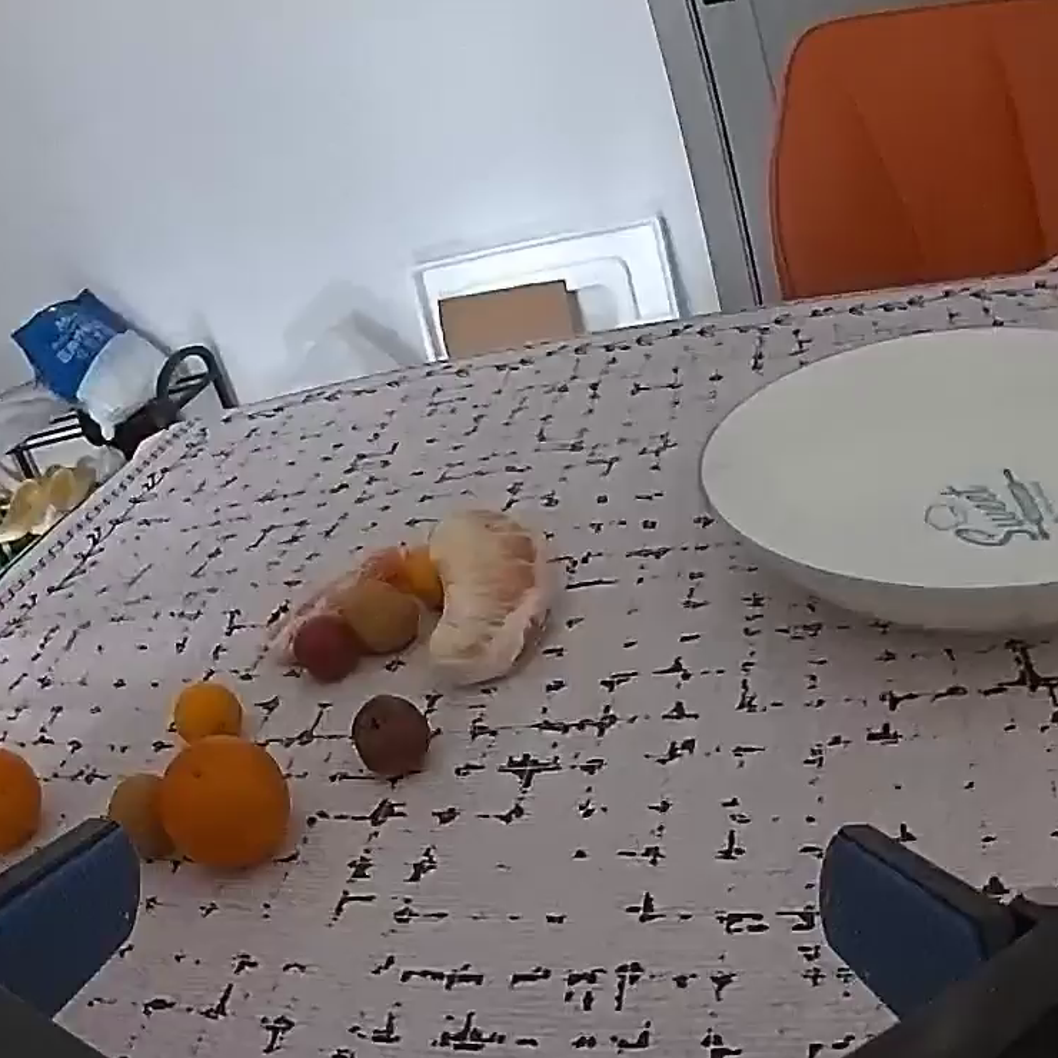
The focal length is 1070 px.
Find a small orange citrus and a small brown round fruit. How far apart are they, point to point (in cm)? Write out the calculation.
Small orange citrus: at (225, 802), depth ~ 30.4 cm
Small brown round fruit: at (328, 646), depth ~ 39.4 cm
Offset across the image ~ 4.4 cm
Depth offset = 39.4 - 30.4 = 9.0 cm
Straight-line distance = sqrt(offset across the image**2 + depth offset**2) = sqrt(4.4**2 + 9.0**2) = 10.0 cm
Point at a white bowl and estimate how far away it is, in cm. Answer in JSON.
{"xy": [962, 479], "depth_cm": 38.2}
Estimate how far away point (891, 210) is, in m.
0.755
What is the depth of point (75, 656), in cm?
46.6
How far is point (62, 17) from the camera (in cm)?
179.3
